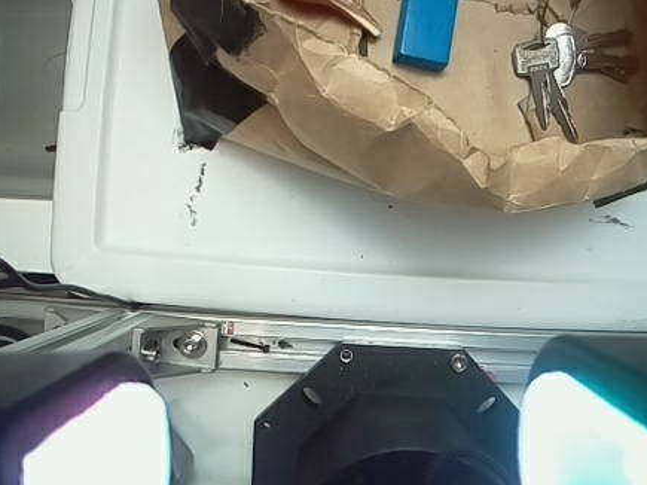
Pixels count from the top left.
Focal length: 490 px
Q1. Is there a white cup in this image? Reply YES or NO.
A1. NO

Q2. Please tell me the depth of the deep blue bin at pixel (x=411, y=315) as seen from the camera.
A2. There isn't a deep blue bin in this view.

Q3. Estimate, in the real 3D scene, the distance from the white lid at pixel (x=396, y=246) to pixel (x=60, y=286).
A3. The distance is about 19 centimetres.

